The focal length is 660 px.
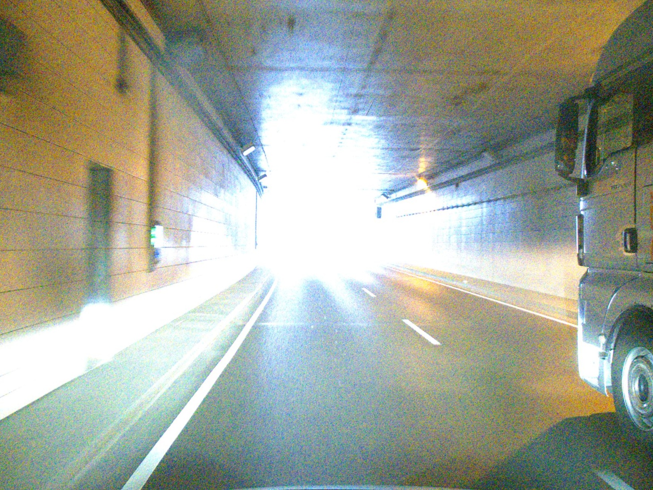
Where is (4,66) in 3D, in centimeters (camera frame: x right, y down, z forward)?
(-243, -128, 496)

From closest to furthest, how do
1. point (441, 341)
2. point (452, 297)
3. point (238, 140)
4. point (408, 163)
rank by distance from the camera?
point (441, 341), point (452, 297), point (238, 140), point (408, 163)

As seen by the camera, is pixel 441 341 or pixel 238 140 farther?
pixel 238 140

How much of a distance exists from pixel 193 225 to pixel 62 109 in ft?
23.8

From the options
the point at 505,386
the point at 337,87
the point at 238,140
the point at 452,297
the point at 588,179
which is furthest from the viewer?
the point at 238,140

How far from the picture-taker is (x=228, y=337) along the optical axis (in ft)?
34.7

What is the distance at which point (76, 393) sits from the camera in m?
5.95

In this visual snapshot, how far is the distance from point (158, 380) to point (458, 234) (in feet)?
74.0

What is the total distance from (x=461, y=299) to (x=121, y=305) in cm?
1125

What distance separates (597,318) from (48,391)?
16.0 feet

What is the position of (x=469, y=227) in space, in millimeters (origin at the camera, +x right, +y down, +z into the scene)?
(5716, -660, 26257)

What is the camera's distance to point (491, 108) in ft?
53.0

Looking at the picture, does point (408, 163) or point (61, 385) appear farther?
point (408, 163)

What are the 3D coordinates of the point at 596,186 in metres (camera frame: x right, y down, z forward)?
(2.38, -0.49, 5.80)

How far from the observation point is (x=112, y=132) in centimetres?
758

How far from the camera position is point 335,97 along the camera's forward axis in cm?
1517

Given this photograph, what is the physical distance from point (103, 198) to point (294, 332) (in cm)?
487

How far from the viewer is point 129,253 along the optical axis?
27.5 feet

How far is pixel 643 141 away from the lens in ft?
16.6

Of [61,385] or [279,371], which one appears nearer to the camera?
[61,385]

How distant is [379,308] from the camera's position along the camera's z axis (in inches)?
601

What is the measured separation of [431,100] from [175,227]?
693 cm

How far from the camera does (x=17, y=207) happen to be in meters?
5.17
